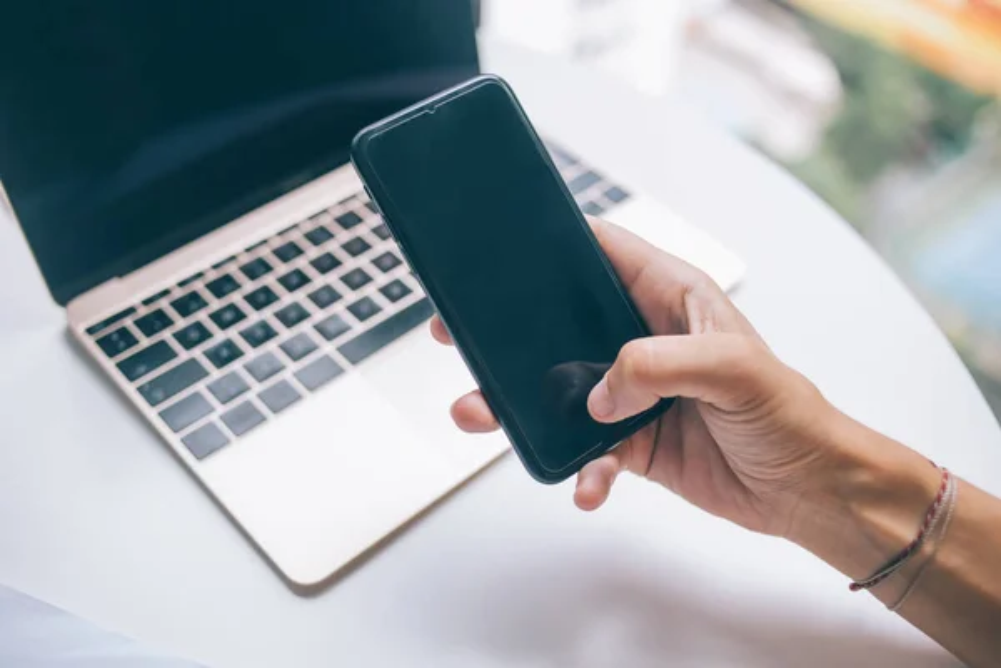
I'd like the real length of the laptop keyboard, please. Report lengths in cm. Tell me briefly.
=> Somewhere around 22.6cm.
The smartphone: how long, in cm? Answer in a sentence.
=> I'd say 15.7cm.
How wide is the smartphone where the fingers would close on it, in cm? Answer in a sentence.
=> I'd estimate 6.9cm.
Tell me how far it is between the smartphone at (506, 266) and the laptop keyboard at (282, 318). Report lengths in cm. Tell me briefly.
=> Around 11.3cm.
